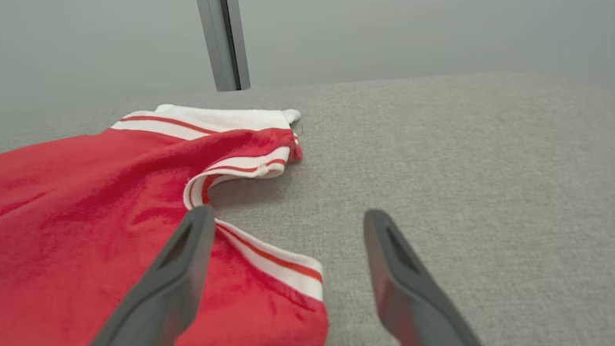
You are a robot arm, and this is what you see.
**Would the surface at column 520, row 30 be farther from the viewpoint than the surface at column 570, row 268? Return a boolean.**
True

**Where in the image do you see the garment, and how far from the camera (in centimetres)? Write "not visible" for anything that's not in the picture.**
column 30, row 233, 19.1 cm

